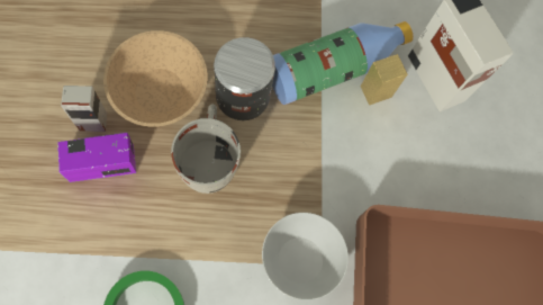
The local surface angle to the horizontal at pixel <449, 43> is 90°.
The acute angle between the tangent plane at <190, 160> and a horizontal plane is 1°.
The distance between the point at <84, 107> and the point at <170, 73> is 5.9 inches.
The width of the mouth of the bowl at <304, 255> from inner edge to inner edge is 3.9 inches.
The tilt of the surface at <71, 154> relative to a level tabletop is 0°.
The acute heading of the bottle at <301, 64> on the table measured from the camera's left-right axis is 23°.
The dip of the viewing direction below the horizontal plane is 74°.
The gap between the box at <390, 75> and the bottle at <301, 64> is 0.2 inches.
